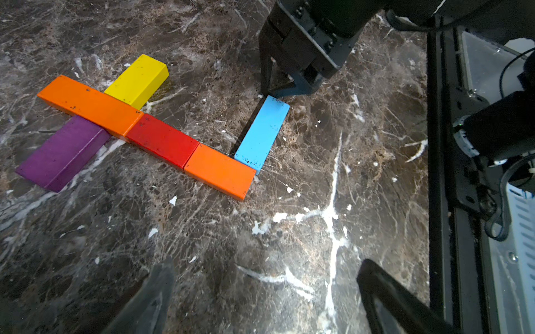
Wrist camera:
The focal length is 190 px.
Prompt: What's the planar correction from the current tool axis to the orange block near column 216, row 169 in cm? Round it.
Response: Left 4 centimetres, then up 0 centimetres

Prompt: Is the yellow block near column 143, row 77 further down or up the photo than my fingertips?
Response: Up

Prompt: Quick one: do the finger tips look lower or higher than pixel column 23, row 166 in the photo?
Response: Lower

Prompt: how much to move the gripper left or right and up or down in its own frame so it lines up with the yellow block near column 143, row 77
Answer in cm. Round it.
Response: Left 13 centimetres, then up 7 centimetres

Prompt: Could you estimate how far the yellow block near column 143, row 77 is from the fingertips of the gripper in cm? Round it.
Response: 21 centimetres

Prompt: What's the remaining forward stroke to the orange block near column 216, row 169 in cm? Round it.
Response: 9 centimetres

